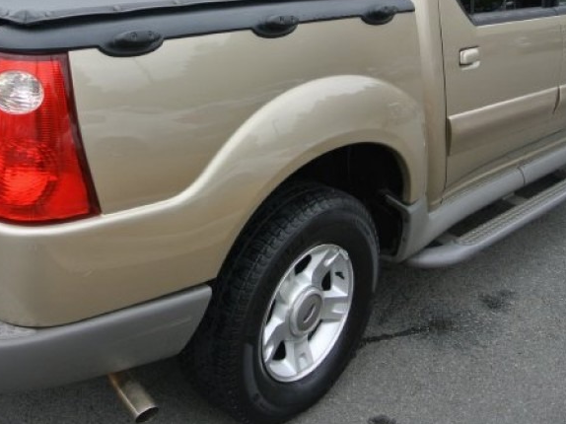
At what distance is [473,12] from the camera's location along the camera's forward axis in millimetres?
3043

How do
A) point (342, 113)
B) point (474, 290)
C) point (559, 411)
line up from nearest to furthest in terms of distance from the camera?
point (342, 113)
point (559, 411)
point (474, 290)

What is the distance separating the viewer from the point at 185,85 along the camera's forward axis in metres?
1.97

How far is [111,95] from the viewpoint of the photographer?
184 centimetres

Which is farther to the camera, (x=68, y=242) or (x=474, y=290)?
(x=474, y=290)

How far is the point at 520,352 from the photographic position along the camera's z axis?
330 centimetres

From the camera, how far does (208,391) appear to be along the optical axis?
8.26ft

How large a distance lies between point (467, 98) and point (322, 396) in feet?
4.07

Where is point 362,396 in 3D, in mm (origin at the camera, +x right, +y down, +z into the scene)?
(282, 664, 2937)

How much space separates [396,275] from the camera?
12.6 feet

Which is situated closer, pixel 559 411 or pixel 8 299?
pixel 8 299

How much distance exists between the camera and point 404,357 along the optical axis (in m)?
3.20

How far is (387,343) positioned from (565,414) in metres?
0.69

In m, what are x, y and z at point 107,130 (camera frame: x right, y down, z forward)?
(-0.42, -0.19, 1.85)

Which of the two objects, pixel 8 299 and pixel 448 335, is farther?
pixel 448 335

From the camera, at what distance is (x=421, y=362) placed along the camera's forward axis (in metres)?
3.17

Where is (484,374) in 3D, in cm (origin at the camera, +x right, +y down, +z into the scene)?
(76, 61, 313)

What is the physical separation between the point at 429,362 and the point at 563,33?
1590mm

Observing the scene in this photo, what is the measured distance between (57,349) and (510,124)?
222 cm

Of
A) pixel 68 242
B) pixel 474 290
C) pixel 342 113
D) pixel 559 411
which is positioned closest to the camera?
pixel 68 242

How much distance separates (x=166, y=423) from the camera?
2.70m

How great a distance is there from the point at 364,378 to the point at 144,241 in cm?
135

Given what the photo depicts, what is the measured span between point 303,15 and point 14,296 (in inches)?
45.1
